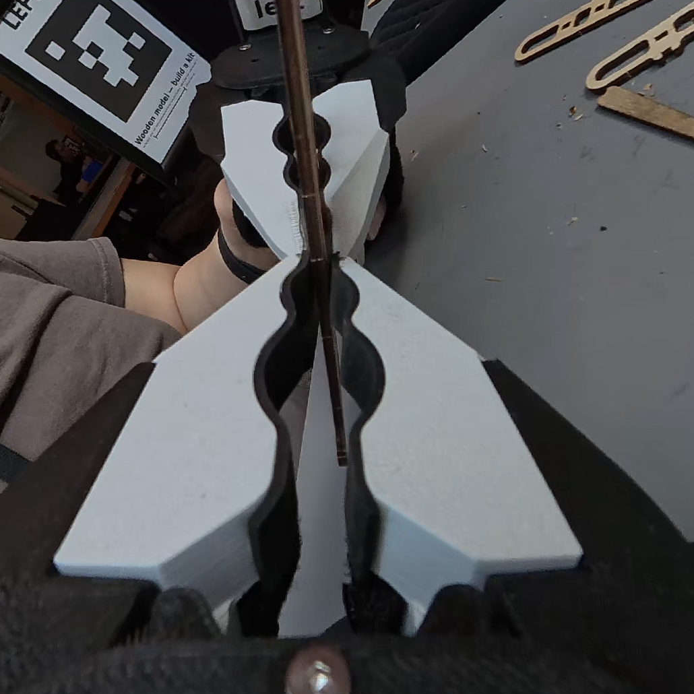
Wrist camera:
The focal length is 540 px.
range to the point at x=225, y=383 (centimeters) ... 9.1
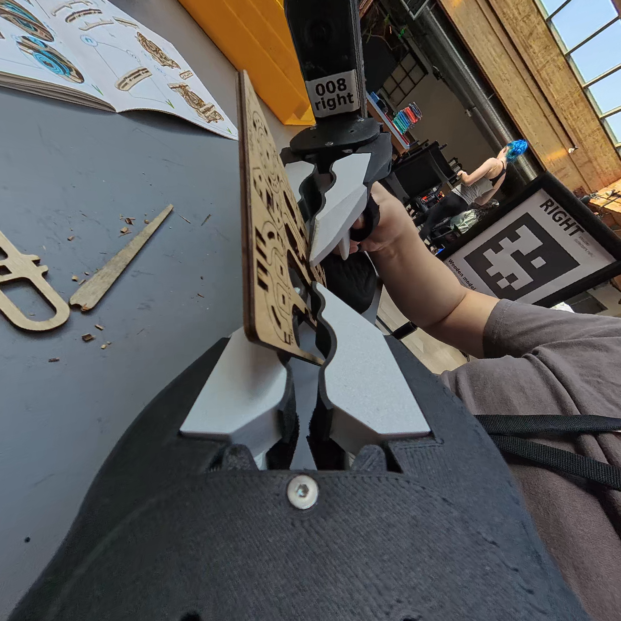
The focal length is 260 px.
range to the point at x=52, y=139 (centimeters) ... 14.5
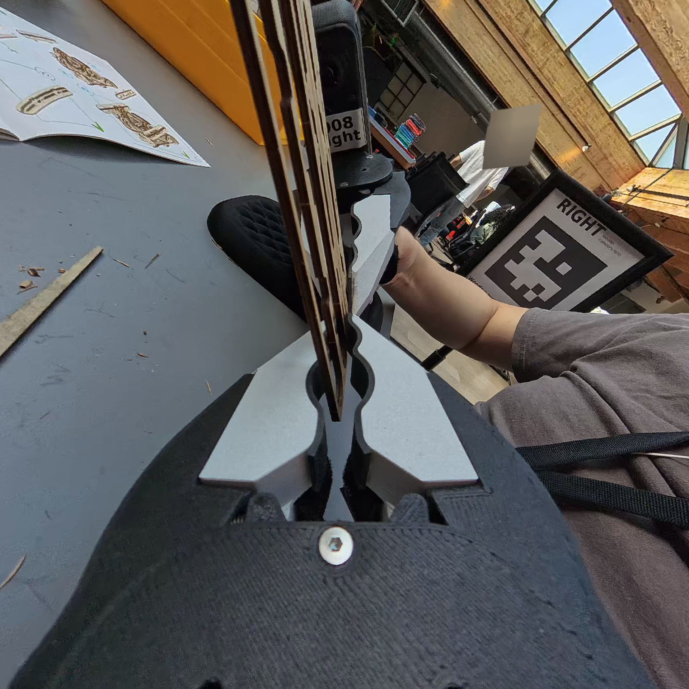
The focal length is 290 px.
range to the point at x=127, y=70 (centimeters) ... 30.2
